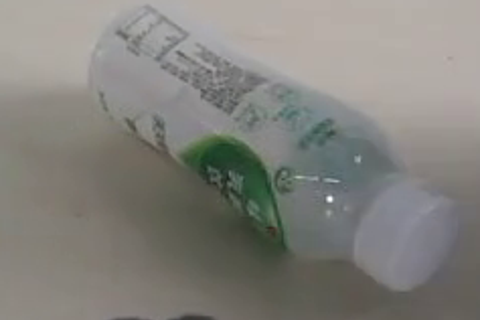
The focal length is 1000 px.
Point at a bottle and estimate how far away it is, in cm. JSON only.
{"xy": [306, 169], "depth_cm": 35.6}
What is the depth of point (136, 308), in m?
0.39
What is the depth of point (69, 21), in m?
0.59
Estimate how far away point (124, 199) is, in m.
0.45
